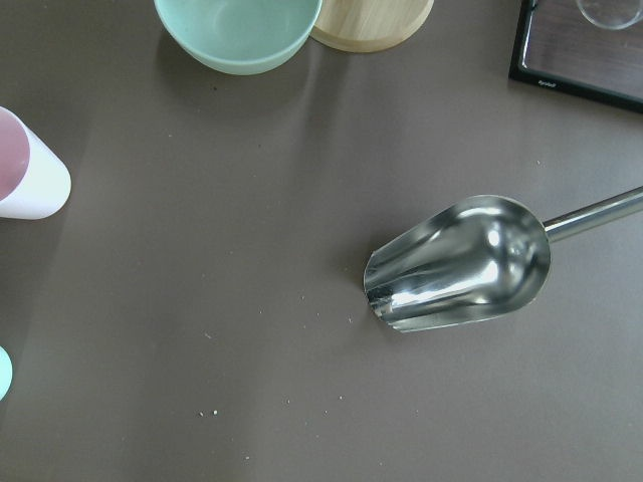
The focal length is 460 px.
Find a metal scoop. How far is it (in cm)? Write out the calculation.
Location: (462, 263)
Edge pixels: (488, 195), (525, 305)
Apparent span = √((525 - 488)² + (305 - 195)²) = 116 px
Actual span ≈ 9.2 cm
Depth = focal length × actual span / apparent span = 460 × 9.2 / 116 = 36.5 cm
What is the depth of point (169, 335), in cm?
38.2
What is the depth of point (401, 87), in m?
0.429
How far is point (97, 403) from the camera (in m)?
0.371
